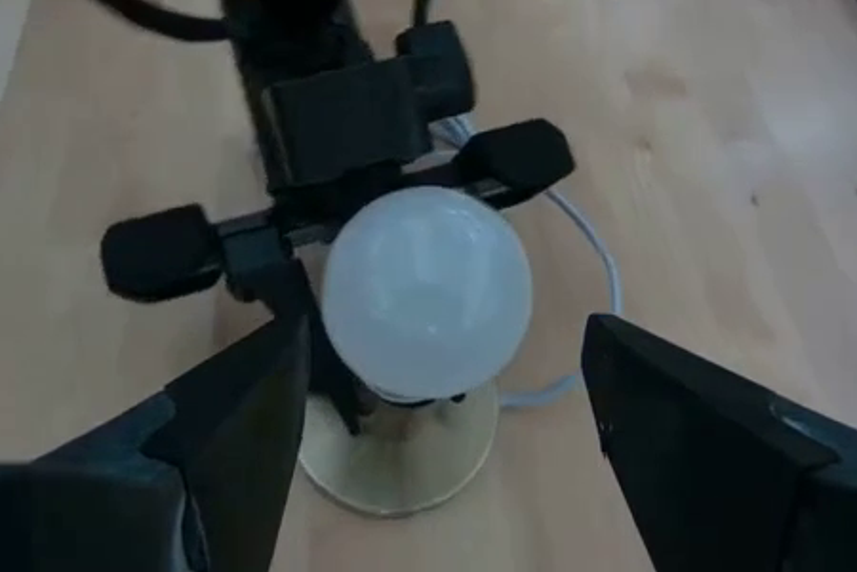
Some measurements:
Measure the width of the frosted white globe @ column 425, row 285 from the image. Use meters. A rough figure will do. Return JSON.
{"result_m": 0.06}
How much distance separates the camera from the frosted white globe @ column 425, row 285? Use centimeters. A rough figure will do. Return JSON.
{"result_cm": 16}
